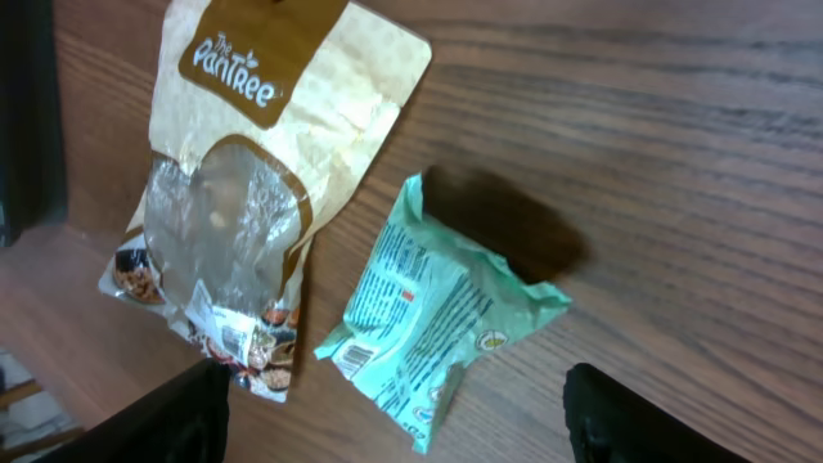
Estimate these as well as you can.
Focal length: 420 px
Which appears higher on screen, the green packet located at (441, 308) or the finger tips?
The green packet located at (441, 308)

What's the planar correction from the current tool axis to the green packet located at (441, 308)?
Right by 0.013 m, down by 0.028 m

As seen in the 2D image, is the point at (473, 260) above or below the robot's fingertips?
Above

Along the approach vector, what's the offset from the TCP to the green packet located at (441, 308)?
0.069 m

